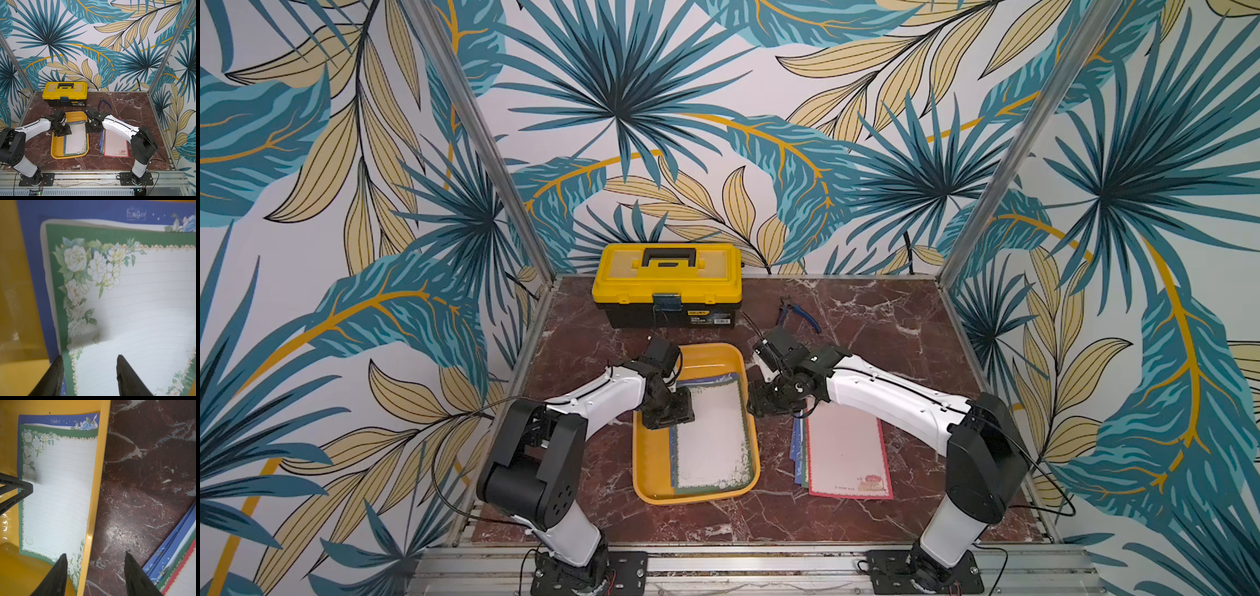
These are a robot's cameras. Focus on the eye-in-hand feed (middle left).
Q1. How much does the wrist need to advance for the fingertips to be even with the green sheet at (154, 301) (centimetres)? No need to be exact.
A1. 3 centimetres

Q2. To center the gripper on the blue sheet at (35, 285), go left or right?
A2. left

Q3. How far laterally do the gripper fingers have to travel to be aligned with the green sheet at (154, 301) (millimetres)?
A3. 61 millimetres right

